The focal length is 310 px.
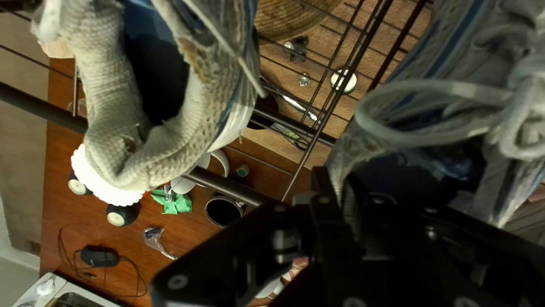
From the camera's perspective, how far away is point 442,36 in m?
0.126

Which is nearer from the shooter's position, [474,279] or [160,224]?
[474,279]

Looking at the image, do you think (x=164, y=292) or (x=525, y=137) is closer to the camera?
(x=164, y=292)

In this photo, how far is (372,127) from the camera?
12.9cm

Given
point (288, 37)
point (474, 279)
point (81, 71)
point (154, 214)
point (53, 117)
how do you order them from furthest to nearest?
point (154, 214), point (288, 37), point (53, 117), point (81, 71), point (474, 279)

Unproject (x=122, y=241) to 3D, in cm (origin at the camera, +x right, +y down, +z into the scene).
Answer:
(-39.2, 22.4, 80.3)

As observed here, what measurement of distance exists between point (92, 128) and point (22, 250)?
9.024 ft

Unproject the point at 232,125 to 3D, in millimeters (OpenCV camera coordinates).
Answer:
(-28, -19, 203)

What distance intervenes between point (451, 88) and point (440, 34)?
1.14 inches

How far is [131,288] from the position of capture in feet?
2.913

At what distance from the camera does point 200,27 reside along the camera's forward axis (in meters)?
0.117

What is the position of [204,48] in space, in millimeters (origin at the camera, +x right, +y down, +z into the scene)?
(-27, -41, 120)

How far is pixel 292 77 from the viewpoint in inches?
20.13

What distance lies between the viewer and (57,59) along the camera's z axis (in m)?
0.589

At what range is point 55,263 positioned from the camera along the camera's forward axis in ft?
2.947

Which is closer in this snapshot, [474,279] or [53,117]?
[474,279]

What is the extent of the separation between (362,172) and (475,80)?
0.057 m

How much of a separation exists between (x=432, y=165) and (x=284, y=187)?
0.506m

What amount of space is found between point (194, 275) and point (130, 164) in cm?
8.6

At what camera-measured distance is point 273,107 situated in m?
0.531

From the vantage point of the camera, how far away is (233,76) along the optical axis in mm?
147

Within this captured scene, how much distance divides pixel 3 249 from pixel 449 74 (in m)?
2.897

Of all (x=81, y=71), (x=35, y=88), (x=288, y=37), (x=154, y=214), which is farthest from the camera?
(x=35, y=88)
